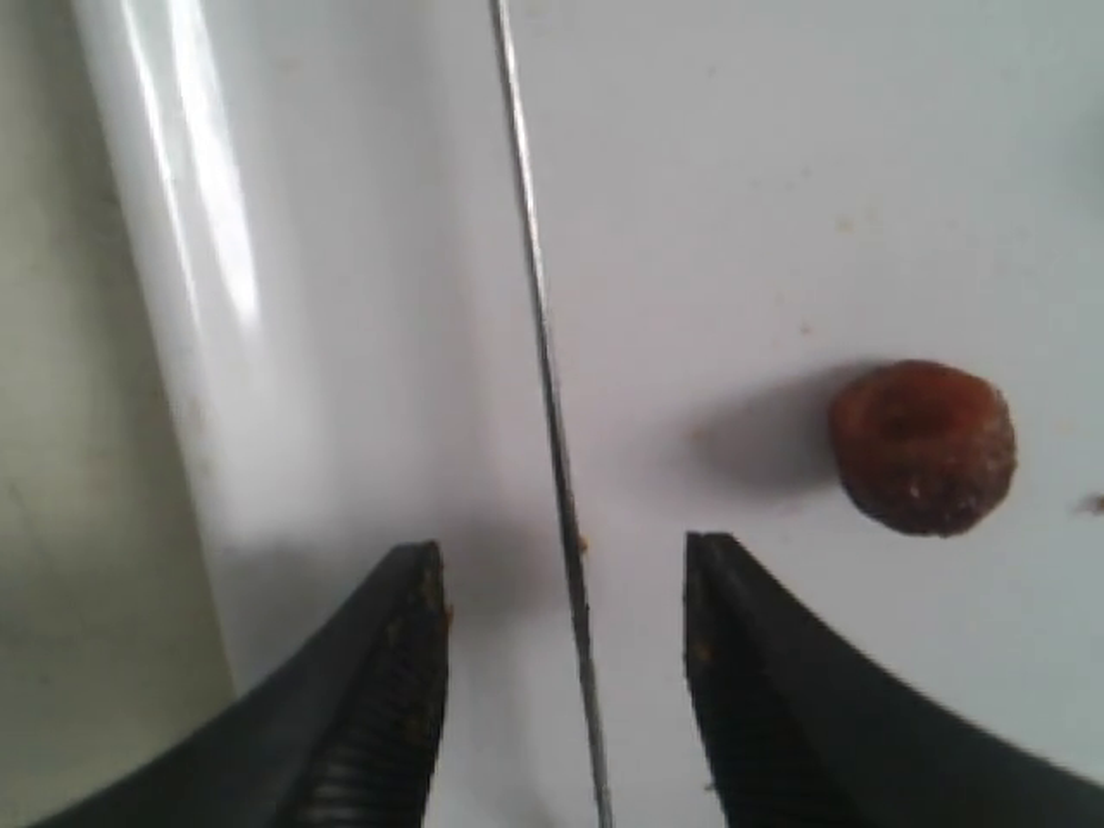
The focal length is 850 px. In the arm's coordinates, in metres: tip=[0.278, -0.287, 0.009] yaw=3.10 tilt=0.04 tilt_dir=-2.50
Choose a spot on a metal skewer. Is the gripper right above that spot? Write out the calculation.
Metal skewer: pixel (554, 375)
Going straight down, the gripper lands at: (555, 535)
Error right in the image: about 0.000 m
Error up in the image: about 0.027 m
Image right, in the arm's axes = (cos(yaw), sin(yaw)) = (cos(3.10), sin(3.10)) = (-0.999, 0.042)
Image up, in the arm's axes = (-sin(yaw), cos(yaw)) = (-0.042, -0.999)
Move = error right * image right + error up * image up = 0.000 * (-0.999, 0.042) + 0.027 * (-0.042, -0.999) = (-0.001, -0.027) m
Target = tip + move = (0.278, -0.287) + (-0.001, -0.027) = (0.277, -0.314) m
Length of the move = sqrt((-0.001)^2 + (-0.027)^2) = 0.027 m
Lined up (within 0.02 m)? 0.027 >= 0.02, so no
